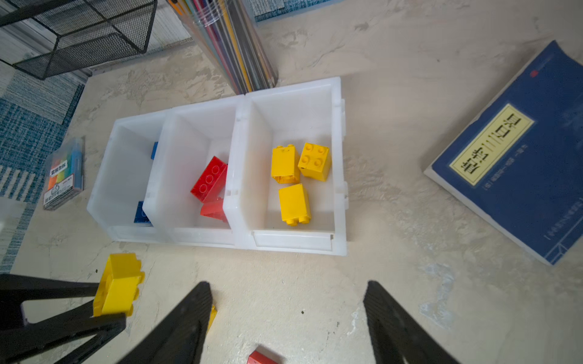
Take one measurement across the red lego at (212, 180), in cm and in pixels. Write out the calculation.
Physical span ≈ 6.4 cm
Opposite edges: (200, 200), (224, 163)
Apparent span = √((224 − 200)² + (200 − 163)²) = 44 px
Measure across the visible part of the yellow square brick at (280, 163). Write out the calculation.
Physical span ≈ 3.4 cm
Opposite edges: (271, 163), (297, 163)
Apparent span = 297 − 271 = 26 px
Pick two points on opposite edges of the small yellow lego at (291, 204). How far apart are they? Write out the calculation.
Physical span ≈ 3.5 cm
Opposite edges: (281, 207), (308, 202)
Apparent span = √((308 − 281)² + (207 − 202)²) = 27 px
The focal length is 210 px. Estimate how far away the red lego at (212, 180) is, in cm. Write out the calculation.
Distance = focal length × physical span ÷ apparent span = 210 × 6.4 ÷ 44 = 30.5 cm
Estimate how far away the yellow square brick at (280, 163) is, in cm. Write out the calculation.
Distance = focal length × physical span ÷ apparent span = 210 × 3.4 ÷ 26 = 27.5 cm
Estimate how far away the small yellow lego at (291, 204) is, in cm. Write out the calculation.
Distance = focal length × physical span ÷ apparent span = 210 × 3.5 ÷ 27 = 27.2 cm
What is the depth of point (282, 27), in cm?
40.0
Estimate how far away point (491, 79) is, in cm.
25.6
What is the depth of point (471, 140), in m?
0.224
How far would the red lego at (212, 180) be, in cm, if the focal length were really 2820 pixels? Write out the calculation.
Distance = focal length × physical span ÷ apparent span = 2820 × 6.4 ÷ 44 = 410.2 cm
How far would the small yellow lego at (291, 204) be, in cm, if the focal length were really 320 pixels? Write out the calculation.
Distance = focal length × physical span ÷ apparent span = 320 × 3.5 ÷ 27 = 41.5 cm
